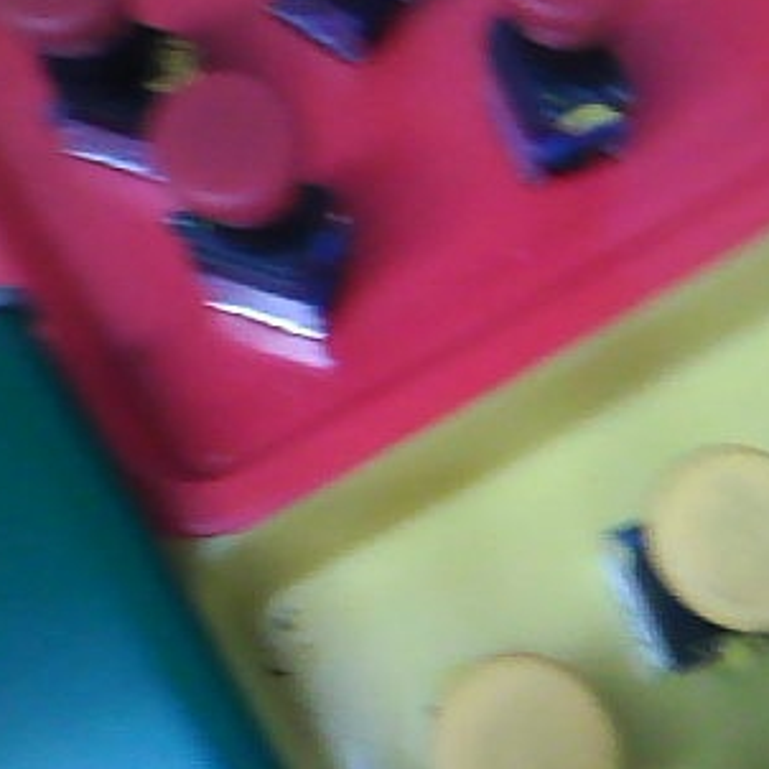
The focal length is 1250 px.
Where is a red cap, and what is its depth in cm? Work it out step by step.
Position in the image: (225, 136)
Edges: (225, 75), (225, 222)
Apparent span = 222 - 75 = 147 px
Actual span: about 3.5 cm
Distance from the camera = focal length * actual span / apparent span = 1250 * 3.5 / 147 = 29.8 cm
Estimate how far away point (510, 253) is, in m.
0.358
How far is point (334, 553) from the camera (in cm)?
33.1
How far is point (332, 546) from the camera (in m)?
0.328
